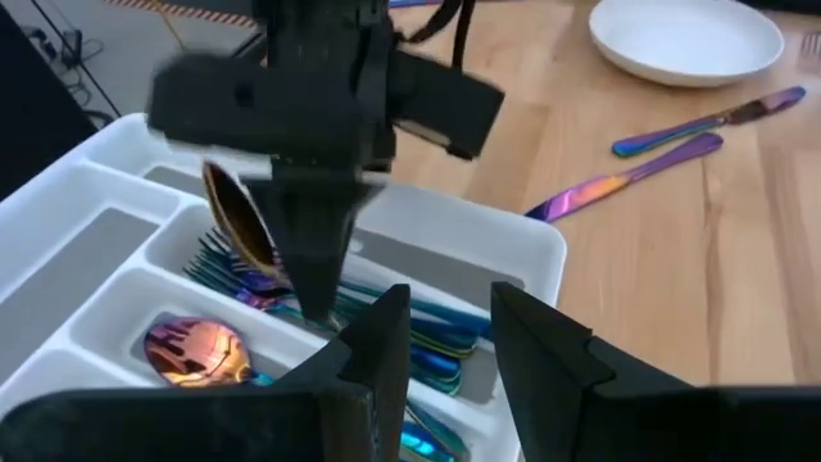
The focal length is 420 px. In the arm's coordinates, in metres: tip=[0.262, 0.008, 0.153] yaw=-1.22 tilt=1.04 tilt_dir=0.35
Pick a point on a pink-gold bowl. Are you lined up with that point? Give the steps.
Pink-gold bowl: at (194, 353)
Going straight down, the gripper lands at: (437, 443)
Error right in the image ≈ -0.142 m
Error up in the image ≈ 0.048 m
Image right, in the arm's axes = (cos(yaw), sin(yaw)) = (cos(-1.22), sin(-1.22)) = (0.344, -0.939)
Image up, in the arm's axes = (-sin(yaw), cos(yaw)) = (0.939, 0.344)
Move = error right × image right + error up × image up = -0.142 × (0.344, -0.939) + 0.048 × (0.939, 0.344) = (-0.004, 0.150) m
Target = tip + move = (0.262, 0.008) + (-0.004, 0.150) = (0.258, 0.158) m
Length of the move = √((-0.004)² + 0.150²) = 0.150 m
Lined up (within 0.02 m)? 0.150 ≥ 0.02, so no
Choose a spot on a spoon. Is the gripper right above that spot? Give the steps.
Spoon: at (240, 218)
Going straight down, the gripper lands at: (437, 443)
Error right in the image ≈ -0.101 m
Error up in the image ≈ 0.089 m
Image right, in the arm's axes = (cos(yaw), sin(yaw)) = (cos(-1.22), sin(-1.22)) = (0.344, -0.939)
Image up, in the arm's axes = (-sin(yaw), cos(yaw)) = (0.939, 0.344)
Move = error right × image right + error up × image up = -0.101 × (0.344, -0.939) + 0.089 × (0.939, 0.344) = (0.049, 0.125) m
Target = tip + move = (0.262, 0.008) + (0.049, 0.125) = (0.311, 0.133) m
Length of the move = √(0.049² + 0.125²) = 0.134 m
Lined up (within 0.02 m)? 0.134 ≥ 0.02, so no
